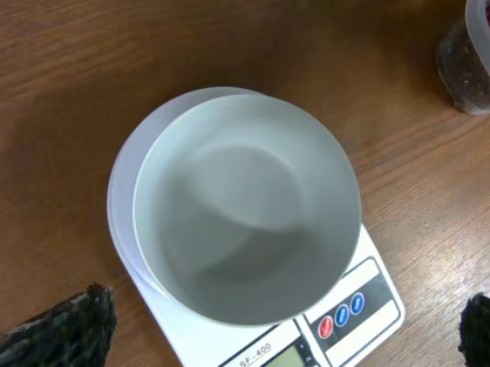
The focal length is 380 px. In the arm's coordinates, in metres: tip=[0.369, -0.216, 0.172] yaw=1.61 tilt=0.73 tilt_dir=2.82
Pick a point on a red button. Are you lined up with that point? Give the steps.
Red button: pixel (326, 324)
Going straight down, the gripper lands at: (223, 283)
Offset right in the image ≈ 0.077 m
Offset up in the image ≈ -0.029 m
Image right, in the arm's axes = (cos(yaw), sin(yaw)) = (cos(1.61), sin(1.61)) = (-0.039, 0.999)
Image up, in the arm's axes = (-sin(yaw), cos(yaw)) = (-0.999, -0.039)
Move = offset right × image right + offset up × image up = 0.077 × (-0.039, 0.999) + (-0.029) × (-0.999, -0.039) = (0.026, 0.078) m
Goal = tip + move = (0.369, -0.216) + (0.026, 0.078) = (0.395, -0.138) m
Distance to move = √(0.026² + 0.078²) = 0.082 m
Lined up (within 0.02 m)? 0.082 ≥ 0.02, so no
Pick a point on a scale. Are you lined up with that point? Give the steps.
Scale: pixel (298, 354)
Going straight down, the gripper lands at: (223, 283)
Offset right in the image ≈ 0.056 m
Offset up in the image ≈ -0.048 m
Image right, in the arm's axes = (cos(yaw), sin(yaw)) = (cos(1.61), sin(1.61)) = (-0.039, 0.999)
Image up, in the arm's axes = (-sin(yaw), cos(yaw)) = (-0.999, -0.039)
Move = offset right × image right + offset up × image up = 0.056 × (-0.039, 0.999) + (-0.048) × (-0.999, -0.039) = (0.046, 0.058) m
Goal = tip + move = (0.369, -0.216) + (0.046, 0.058) = (0.415, -0.158) m
Distance to move = √(0.046² + 0.058²) = 0.074 m
Lined up (within 0.02 m)? 0.074 ≥ 0.02, so no
